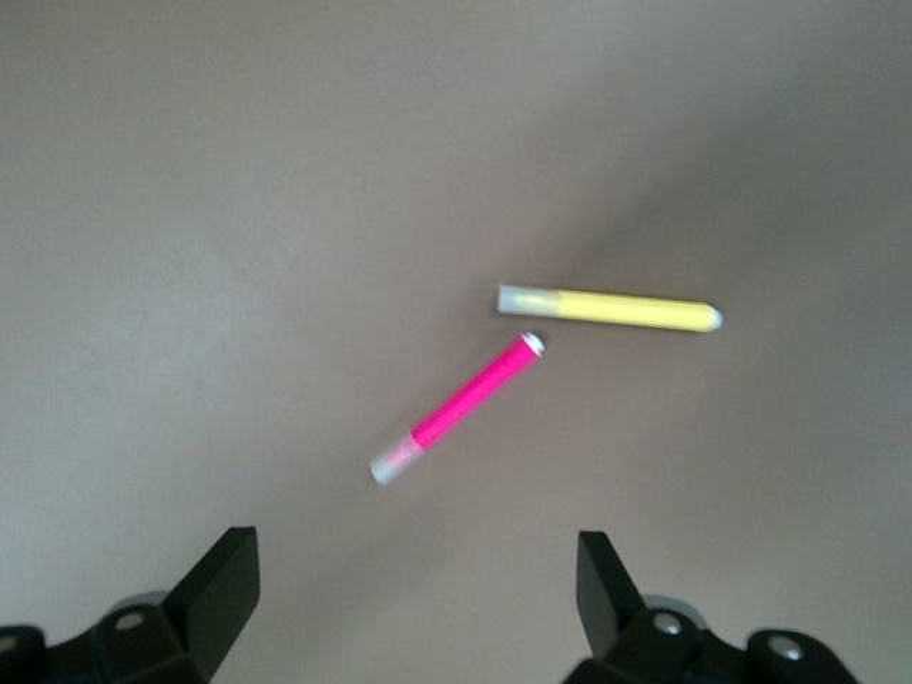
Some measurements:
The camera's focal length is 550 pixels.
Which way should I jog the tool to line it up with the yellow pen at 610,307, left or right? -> right
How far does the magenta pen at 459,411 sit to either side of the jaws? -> right: 1.2 centimetres
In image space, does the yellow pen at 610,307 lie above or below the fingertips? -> above
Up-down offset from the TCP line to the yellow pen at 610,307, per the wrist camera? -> up: 6.2 centimetres
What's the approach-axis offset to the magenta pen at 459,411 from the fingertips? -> 18.4 centimetres
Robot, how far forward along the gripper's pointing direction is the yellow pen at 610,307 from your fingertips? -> 17.1 centimetres
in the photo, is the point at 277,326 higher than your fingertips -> yes
